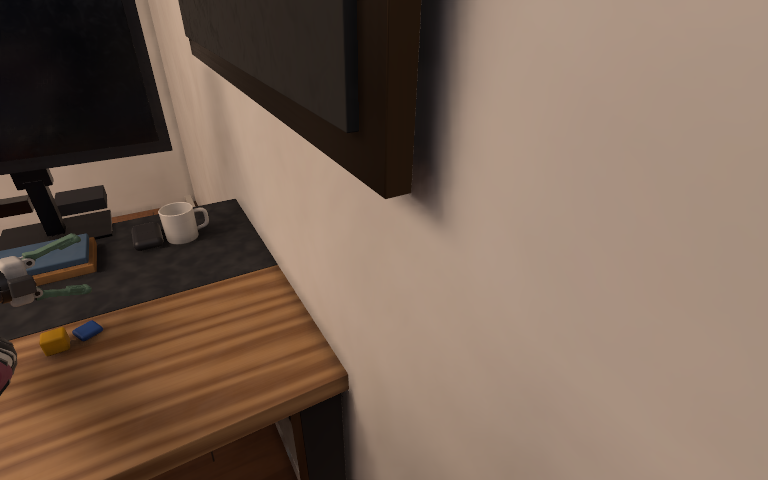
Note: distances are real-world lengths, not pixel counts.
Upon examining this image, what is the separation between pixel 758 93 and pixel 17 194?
11.146 feet

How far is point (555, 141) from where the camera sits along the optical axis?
0.902 feet

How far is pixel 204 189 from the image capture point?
2357 millimetres

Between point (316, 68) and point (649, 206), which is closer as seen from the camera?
point (649, 206)

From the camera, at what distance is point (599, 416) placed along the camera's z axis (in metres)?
0.300

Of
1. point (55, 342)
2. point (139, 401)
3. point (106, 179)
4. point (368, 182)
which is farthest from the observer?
point (106, 179)

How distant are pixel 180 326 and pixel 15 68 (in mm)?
761

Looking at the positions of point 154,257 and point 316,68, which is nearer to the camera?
point 316,68

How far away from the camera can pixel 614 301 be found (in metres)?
0.266

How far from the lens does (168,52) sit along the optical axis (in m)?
2.197

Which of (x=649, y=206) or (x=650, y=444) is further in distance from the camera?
(x=650, y=444)

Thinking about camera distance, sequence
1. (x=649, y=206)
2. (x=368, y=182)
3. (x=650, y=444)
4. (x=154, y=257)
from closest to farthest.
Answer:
(x=649, y=206)
(x=650, y=444)
(x=368, y=182)
(x=154, y=257)

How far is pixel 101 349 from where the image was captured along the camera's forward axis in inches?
34.02

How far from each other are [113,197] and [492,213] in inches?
124.63

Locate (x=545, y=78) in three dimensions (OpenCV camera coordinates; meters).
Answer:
(0.104, -0.104, 0.269)

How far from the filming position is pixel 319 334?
911 millimetres

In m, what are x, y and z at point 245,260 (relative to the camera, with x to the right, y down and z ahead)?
(-0.378, 0.056, 1.146)

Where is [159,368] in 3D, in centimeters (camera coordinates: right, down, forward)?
(-44.1, 25.2, 82.4)

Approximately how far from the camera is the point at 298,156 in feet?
2.455

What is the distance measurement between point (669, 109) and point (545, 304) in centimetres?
15.9

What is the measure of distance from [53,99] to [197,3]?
54.3 cm

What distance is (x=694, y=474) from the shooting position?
24.9 centimetres

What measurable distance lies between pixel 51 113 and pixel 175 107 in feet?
5.576
